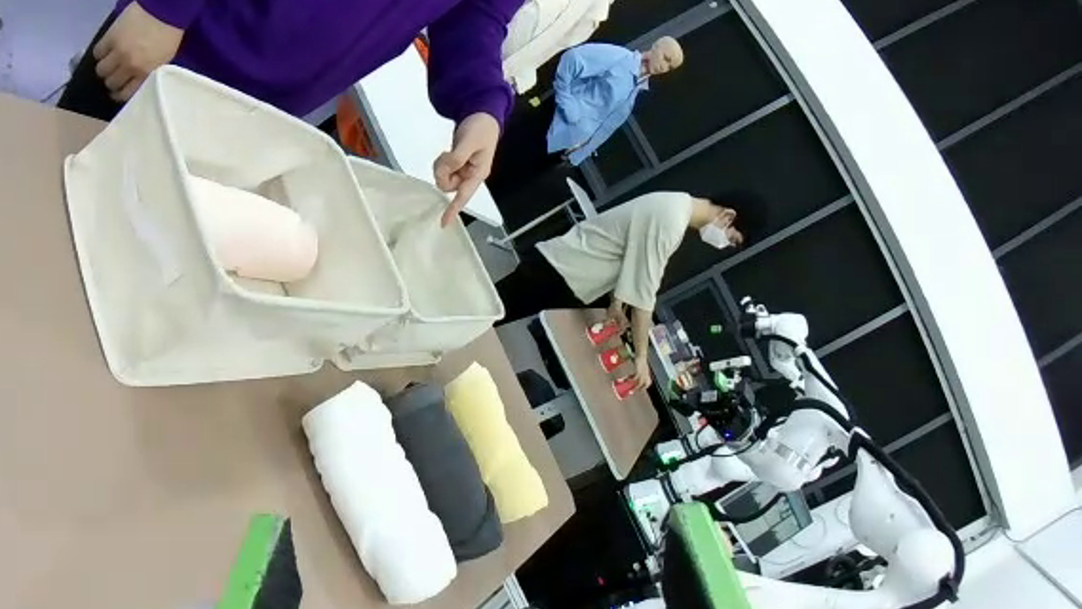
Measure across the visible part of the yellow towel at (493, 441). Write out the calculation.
Physical size ≈ 20.7 cm
Endpoints: (462, 375), (528, 514)
Size in pixels = √((528 - 462)² + (514 - 375)²) = 154 px
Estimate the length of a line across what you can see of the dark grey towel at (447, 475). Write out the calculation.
Physical size ≈ 20.3 cm
Endpoints: (407, 387), (484, 553)
Size in pixels = √((484 - 407)² + (553 - 387)²) = 183 px
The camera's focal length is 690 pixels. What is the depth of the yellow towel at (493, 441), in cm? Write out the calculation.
Depth = focal length × physical size / size in pixels = 690 × 20.7 / 154 = 92.7 cm
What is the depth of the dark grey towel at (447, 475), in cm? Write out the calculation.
Depth = focal length × physical size / size in pixels = 690 × 20.3 / 183 = 76.5 cm
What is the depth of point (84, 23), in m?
1.682
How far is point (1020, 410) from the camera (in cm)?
326.2
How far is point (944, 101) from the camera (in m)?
3.435
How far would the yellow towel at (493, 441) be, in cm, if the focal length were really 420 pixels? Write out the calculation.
Depth = focal length × physical size / size in pixels = 420 × 20.7 / 154 = 56.5 cm
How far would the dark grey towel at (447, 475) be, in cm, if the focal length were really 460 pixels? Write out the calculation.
Depth = focal length × physical size / size in pixels = 460 × 20.3 / 183 = 51.0 cm
